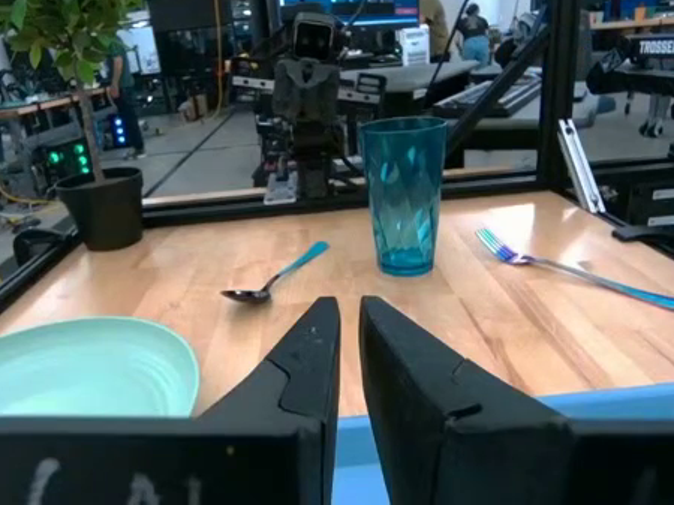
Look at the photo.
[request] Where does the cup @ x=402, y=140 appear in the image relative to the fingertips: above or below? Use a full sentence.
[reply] In the image, the cup @ x=402, y=140 is above the fingertips.
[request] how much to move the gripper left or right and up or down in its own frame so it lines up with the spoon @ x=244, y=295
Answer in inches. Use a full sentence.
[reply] It's 2.6 inches left and 6.4 inches down in the gripper's frame.
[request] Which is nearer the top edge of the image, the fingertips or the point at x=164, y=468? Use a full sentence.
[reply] The fingertips are nearer the top of the image than the point at x=164, y=468.
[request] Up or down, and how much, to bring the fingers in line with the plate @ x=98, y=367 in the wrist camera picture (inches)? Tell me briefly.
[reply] The plate @ x=98, y=367 is 7.4 inches down.
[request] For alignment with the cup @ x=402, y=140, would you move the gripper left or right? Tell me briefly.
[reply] Going by the photo, right.
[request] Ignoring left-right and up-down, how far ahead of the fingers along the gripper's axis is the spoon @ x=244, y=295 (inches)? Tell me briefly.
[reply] The spoon @ x=244, y=295 is 13.4 inches ahead.
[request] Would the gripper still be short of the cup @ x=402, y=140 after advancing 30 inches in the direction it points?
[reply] no
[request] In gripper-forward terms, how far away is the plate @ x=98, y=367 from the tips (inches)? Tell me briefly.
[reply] Around 10.0 inches to go.
